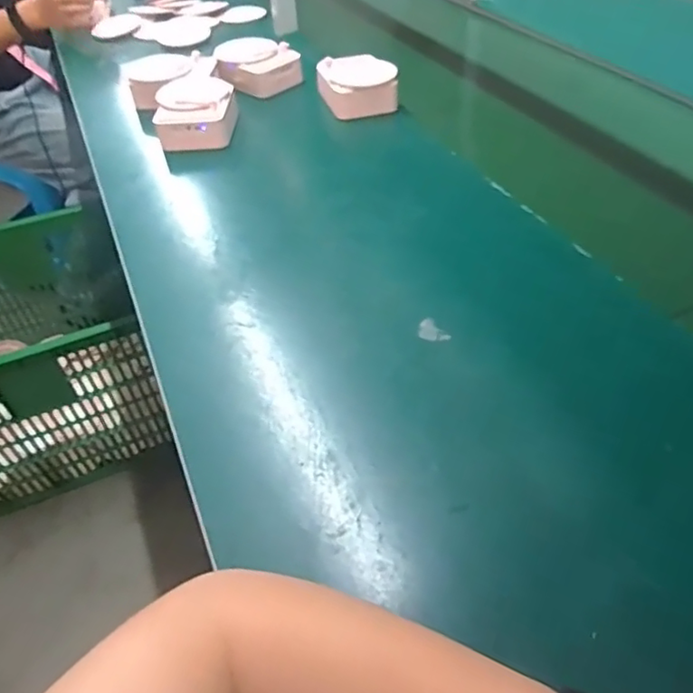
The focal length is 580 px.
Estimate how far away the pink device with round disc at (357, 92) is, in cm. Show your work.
Edges: (316, 84), (398, 84)
Actual span ≈ 12.4 cm
Apparent span = 398 - 316 = 82 px
Depth = focal length * actual span / apparent span = 580 * 12.4 / 82 = 87.7 cm
